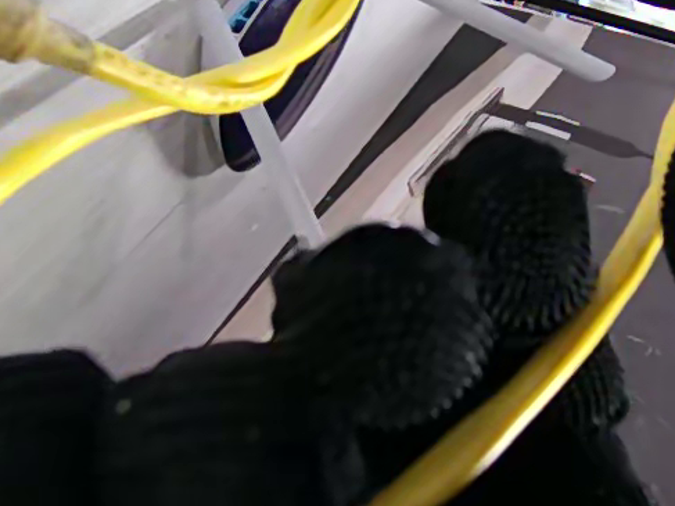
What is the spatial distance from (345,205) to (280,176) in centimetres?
42.0

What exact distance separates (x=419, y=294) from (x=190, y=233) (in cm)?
42.0

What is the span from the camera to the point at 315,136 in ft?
2.021

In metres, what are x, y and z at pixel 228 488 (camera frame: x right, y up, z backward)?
(-0.009, -0.020, -0.067)

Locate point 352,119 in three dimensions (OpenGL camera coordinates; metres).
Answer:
(0.016, 0.121, -0.684)

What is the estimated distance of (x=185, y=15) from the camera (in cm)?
38.1

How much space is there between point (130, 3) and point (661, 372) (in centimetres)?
51.3

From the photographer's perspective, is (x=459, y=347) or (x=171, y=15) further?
(x=171, y=15)

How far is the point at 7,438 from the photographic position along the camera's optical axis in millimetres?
72

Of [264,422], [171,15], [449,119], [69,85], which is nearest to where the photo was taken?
[264,422]

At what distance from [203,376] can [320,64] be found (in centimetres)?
45.5

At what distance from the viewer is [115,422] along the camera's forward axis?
7.5 cm

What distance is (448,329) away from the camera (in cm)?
8.5

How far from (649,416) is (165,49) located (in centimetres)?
46.7

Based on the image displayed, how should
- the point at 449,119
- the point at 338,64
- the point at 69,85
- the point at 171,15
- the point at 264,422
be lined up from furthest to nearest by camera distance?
the point at 449,119, the point at 338,64, the point at 171,15, the point at 69,85, the point at 264,422

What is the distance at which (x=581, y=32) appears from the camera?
1055 mm

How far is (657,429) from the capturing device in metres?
0.594

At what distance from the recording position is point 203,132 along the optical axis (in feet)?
1.473

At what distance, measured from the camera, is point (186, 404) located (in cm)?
7.3

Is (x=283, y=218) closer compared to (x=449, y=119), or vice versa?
(x=283, y=218)

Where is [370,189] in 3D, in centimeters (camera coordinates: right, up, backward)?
(3.5, 6.4, -75.1)

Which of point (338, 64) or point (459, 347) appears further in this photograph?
point (338, 64)

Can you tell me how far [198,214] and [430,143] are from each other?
1.268 ft
